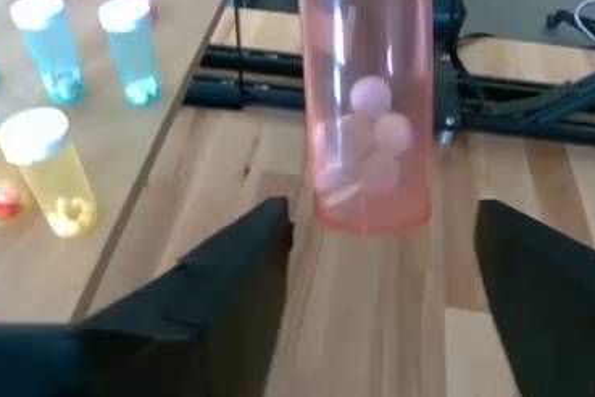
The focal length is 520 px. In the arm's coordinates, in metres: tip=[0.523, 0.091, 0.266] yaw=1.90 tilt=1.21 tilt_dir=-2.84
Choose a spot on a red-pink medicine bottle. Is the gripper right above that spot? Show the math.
Red-pink medicine bottle: at (366, 65)
Going straight down, the gripper lands at: (393, 224)
Error right in the picture ≈ -0.008 m
Error up in the picture ≈ 0.002 m
Picture right, in the arm's axes = (cos(yaw), sin(yaw)) = (cos(1.90), sin(1.90)) = (-0.323, 0.946)
Picture up, in the arm's axes = (-sin(yaw), cos(yaw)) = (-0.946, -0.323)
Move = error right × picture right + error up × picture up = -0.008 × (-0.323, 0.946) + 0.002 × (-0.946, -0.323) = (0.001, -0.008) m
New position = tip + move = (0.523, 0.091) + (0.001, -0.008) = (0.524, 0.083) m
Distance to move = √(0.001² + (-0.008)²) = 0.008 m
Lined up (within 0.02 m)? 0.008 < 0.02, so yes
